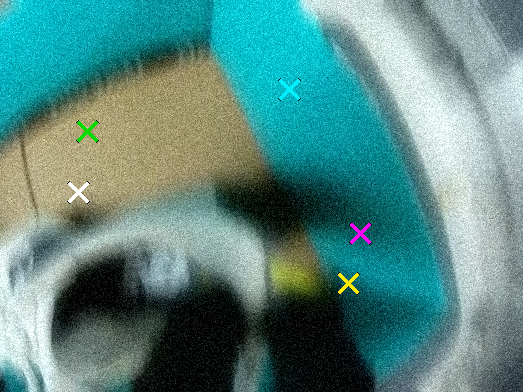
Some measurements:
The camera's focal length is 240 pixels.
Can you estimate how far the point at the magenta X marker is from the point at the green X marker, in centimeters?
26
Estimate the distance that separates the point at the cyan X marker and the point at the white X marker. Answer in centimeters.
22
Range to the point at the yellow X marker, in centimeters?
19
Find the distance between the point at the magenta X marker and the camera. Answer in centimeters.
15
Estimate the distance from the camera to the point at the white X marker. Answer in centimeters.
19
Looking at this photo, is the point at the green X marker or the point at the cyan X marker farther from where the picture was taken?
point at the green X marker
